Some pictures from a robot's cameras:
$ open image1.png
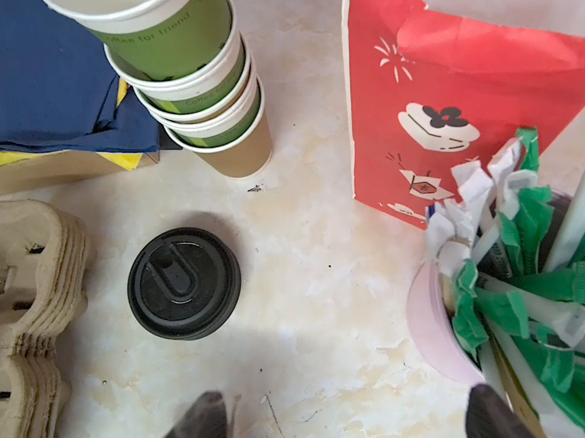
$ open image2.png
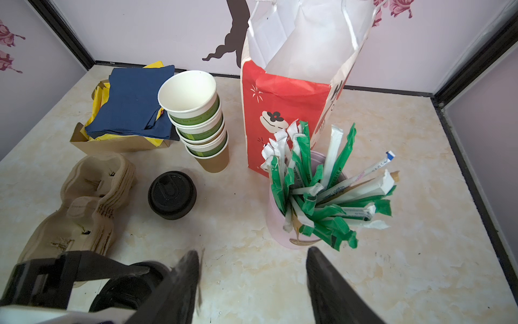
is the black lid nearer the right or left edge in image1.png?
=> left
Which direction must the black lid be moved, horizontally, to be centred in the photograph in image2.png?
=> right
